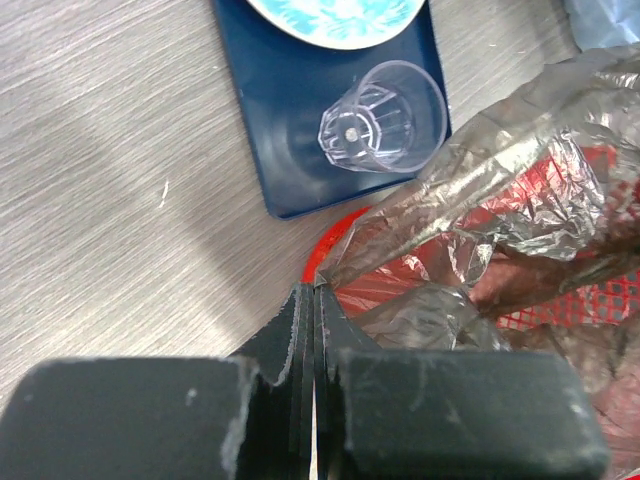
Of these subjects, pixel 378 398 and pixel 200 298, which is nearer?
pixel 378 398

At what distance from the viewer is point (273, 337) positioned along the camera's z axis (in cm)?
9.0

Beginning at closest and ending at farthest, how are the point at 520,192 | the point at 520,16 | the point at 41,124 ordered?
1. the point at 520,192
2. the point at 41,124
3. the point at 520,16

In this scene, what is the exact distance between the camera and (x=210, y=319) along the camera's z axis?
1.128 feet

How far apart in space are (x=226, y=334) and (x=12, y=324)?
15.8 centimetres

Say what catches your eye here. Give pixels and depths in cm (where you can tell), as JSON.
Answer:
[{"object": "bag", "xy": [500, 190], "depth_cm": 19.4}, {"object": "clear plastic cup", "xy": [385, 117]}]

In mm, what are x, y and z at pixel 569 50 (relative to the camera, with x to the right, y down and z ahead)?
(320, -247, 500)

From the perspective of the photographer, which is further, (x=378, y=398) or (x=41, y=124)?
(x=41, y=124)

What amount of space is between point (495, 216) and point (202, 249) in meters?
0.233

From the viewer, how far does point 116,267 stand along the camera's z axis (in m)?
0.308

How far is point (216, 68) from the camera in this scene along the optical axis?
32.3 cm

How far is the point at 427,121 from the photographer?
0.336 m

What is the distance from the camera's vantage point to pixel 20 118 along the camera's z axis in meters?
0.272

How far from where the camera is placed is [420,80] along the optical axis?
314 mm

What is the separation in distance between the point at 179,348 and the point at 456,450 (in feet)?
1.122

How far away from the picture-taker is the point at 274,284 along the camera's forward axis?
365mm

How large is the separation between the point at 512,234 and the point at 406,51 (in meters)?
0.262

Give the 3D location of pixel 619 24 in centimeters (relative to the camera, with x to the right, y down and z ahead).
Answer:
(33.3, -24.3, 43.5)
